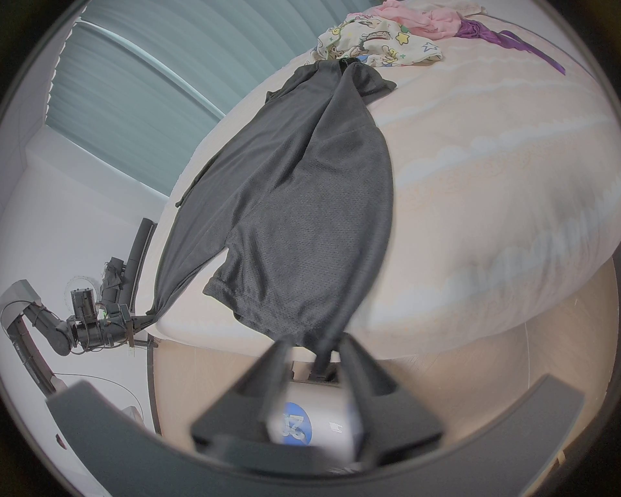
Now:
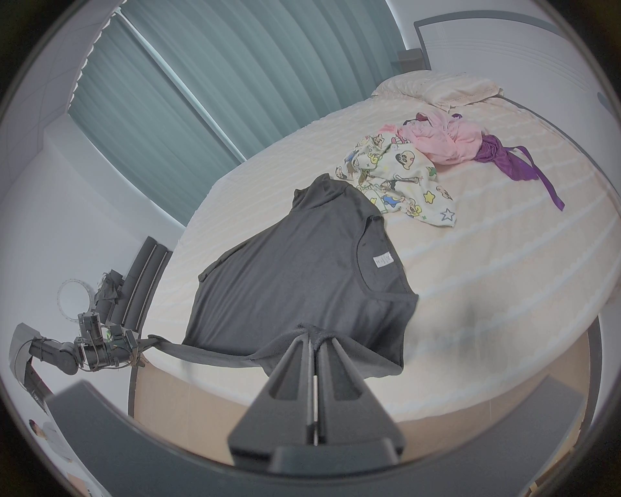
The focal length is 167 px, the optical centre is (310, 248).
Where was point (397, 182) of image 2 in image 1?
[365, 41]
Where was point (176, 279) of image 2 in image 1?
[160, 235]
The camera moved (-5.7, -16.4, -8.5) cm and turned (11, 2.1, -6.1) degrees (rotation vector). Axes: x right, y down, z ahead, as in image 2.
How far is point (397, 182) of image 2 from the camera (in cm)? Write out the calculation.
In image 1: (365, 41)
Lens distortion: too large to triangulate
Depth by eye ≈ 30.4 cm
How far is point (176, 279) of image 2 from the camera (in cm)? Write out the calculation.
In image 1: (160, 235)
Lens distortion: too large to triangulate
Depth by eye ≈ 67.3 cm
